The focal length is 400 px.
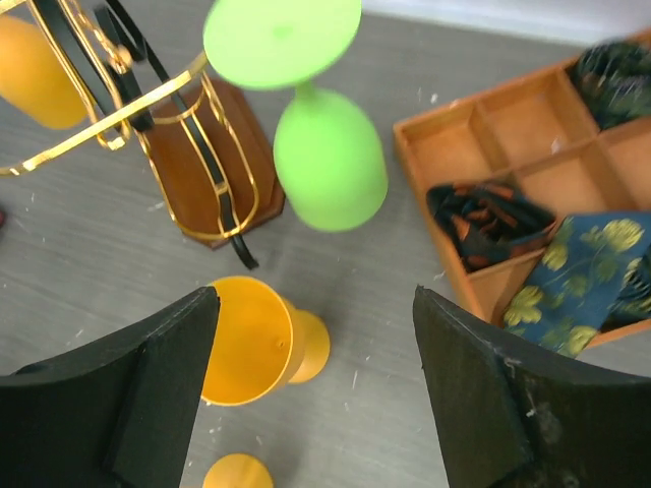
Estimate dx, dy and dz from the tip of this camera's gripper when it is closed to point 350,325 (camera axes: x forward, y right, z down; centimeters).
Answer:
(26.5, 3.4, 6.2)

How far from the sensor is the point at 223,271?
45.4 centimetres

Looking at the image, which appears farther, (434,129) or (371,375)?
(434,129)

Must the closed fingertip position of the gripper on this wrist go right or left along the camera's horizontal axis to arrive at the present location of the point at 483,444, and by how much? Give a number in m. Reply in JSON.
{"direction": "right", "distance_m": 0.038}

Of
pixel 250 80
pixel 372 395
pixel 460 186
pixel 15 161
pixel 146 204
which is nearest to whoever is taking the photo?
pixel 250 80

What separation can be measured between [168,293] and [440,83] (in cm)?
40.1

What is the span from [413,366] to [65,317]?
1.335 feet

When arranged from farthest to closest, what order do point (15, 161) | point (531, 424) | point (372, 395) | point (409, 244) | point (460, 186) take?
point (15, 161) > point (409, 244) > point (372, 395) > point (460, 186) > point (531, 424)

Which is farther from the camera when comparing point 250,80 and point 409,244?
point 409,244

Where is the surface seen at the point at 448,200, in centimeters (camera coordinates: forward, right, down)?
(37.5, 12.0, -4.5)

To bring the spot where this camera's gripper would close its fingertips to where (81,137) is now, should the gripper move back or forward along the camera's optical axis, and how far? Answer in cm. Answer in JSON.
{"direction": "forward", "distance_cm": 4.5}

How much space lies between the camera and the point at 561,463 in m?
0.06

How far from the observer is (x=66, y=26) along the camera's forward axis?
203mm

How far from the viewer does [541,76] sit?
1.321 ft

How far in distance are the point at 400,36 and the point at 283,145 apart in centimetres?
33.1

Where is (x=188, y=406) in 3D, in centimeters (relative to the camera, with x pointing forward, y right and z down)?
(11.8, -3.9, 4.7)

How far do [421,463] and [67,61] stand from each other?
1.342 ft

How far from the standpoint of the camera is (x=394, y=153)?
456 mm

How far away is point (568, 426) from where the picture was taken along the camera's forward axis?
57 mm

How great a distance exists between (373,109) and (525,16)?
212mm

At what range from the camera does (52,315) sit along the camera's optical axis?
47.9 cm

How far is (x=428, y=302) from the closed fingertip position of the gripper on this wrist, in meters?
0.04

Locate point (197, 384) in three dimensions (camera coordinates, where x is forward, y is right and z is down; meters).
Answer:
(0.127, -0.039, 0.044)

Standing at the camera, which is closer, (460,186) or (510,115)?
(460,186)

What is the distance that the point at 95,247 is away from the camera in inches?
19.37

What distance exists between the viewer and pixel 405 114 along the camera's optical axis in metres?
0.47

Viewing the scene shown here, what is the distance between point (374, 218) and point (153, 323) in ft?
1.17
